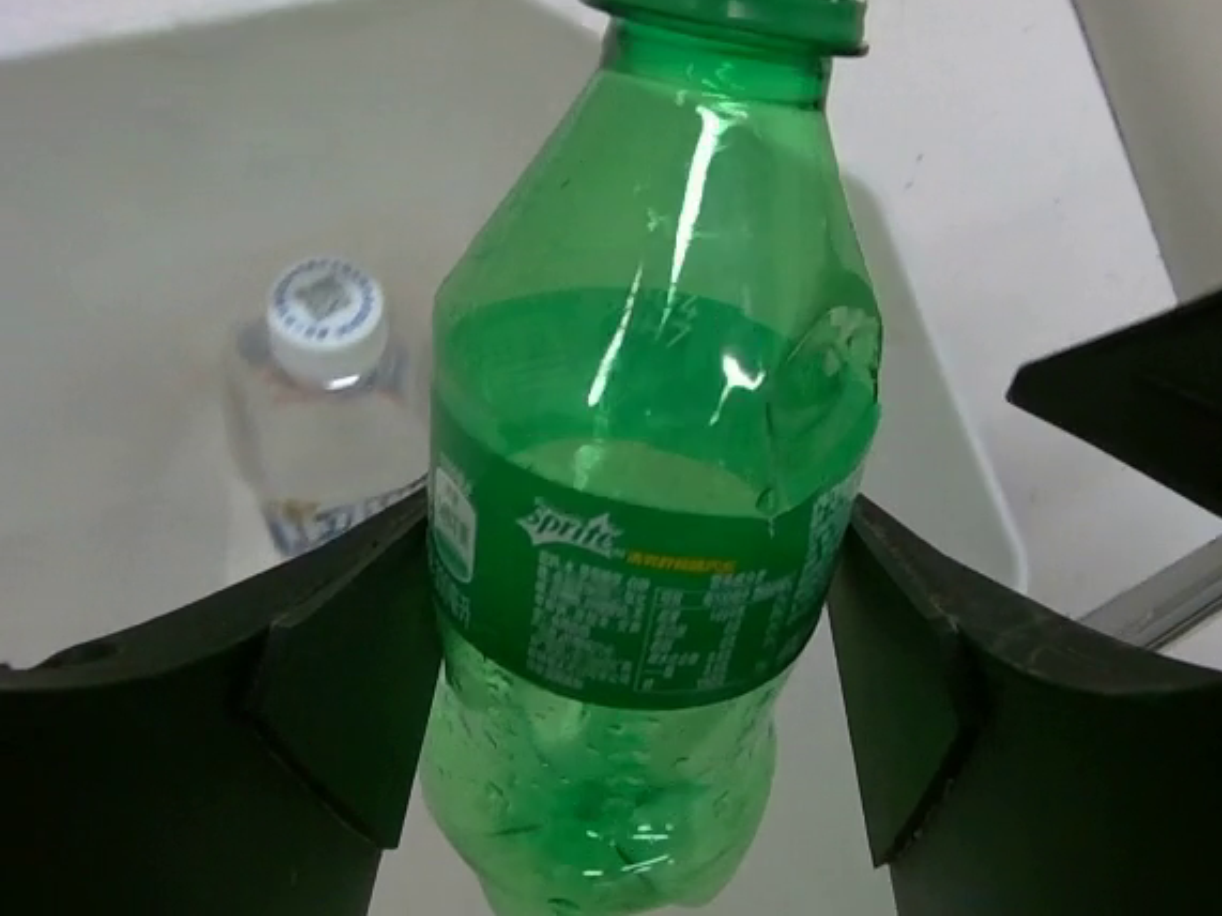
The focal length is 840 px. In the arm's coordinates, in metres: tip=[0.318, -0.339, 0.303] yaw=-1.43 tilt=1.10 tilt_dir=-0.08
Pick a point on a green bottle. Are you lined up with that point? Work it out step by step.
Green bottle: pixel (658, 322)
Spot straight below the gripper: (638, 504)
Error right in the image ≈ -0.019 m, ignoring height (the point only appears right of the landing spot because of the viewpoint)
Error up in the image ≈ 0.017 m
Image right, in the arm's axes = (cos(yaw), sin(yaw)) = (cos(-1.43), sin(-1.43)) = (0.140, -0.990)
Image up, in the arm's axes = (-sin(yaw), cos(yaw)) = (0.990, 0.140)
Move = error right × image right + error up × image up = -0.019 × (0.140, -0.990) + 0.017 × (0.990, 0.140) = (0.014, 0.021) m
New position = tip + move = (0.318, -0.339) + (0.014, 0.021) = (0.332, -0.318) m
Distance to move = √(0.014² + 0.021²) = 0.025 m
Lined up (within 0.02 m)? 0.025 ≥ 0.02, so no
